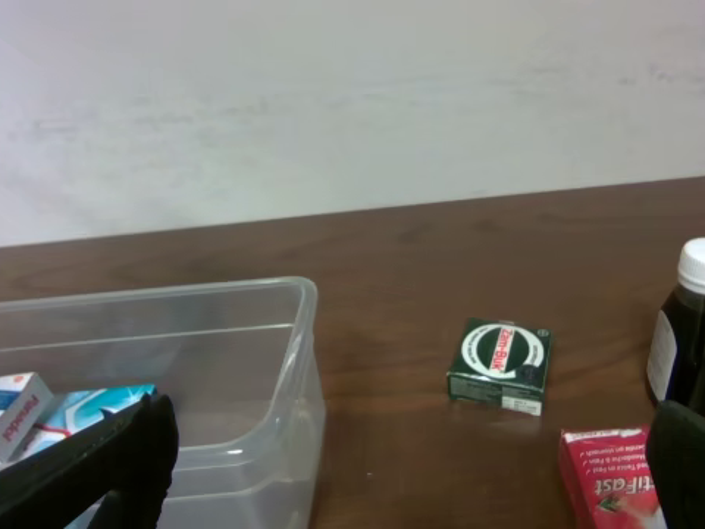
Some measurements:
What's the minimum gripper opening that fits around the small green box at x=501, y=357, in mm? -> 60 millimetres
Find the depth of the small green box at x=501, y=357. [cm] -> 32.1 centimetres
